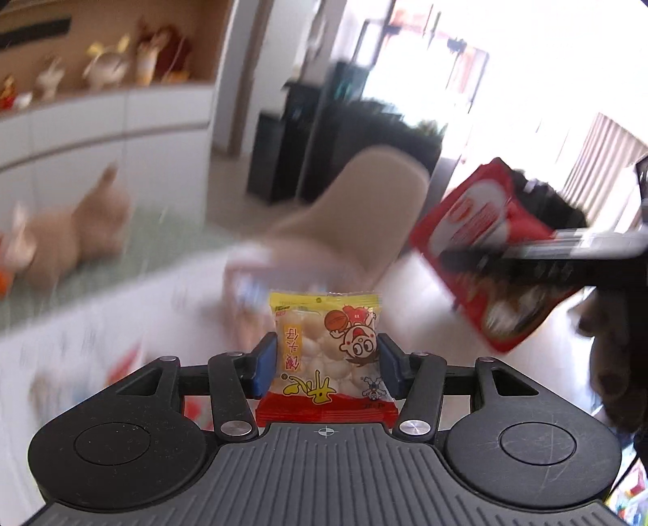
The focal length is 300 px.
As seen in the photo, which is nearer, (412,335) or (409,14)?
(412,335)

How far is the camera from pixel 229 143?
288.4 centimetres

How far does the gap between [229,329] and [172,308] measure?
0.087 m

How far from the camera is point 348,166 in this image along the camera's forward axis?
111.8 cm

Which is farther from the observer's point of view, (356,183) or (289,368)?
(356,183)

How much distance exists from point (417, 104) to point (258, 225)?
4.623 ft

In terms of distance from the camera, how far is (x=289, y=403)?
12.5 centimetres

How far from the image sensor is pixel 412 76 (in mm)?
2132

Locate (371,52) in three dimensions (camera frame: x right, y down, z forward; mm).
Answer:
(385, -1755, 1998)

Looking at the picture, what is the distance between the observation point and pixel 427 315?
5.643 feet

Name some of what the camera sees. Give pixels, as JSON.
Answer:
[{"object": "red snack pouch", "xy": [474, 238]}]

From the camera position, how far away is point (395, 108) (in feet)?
6.044

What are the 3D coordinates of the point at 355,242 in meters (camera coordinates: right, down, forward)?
(0.117, -0.091, 1.114)

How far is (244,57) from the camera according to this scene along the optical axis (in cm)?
237.1

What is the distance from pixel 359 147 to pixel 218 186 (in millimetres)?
1210

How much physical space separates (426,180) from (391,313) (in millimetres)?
919

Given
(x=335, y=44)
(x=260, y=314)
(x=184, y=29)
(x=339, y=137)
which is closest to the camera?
(x=260, y=314)

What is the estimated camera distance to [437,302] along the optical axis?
185.5cm
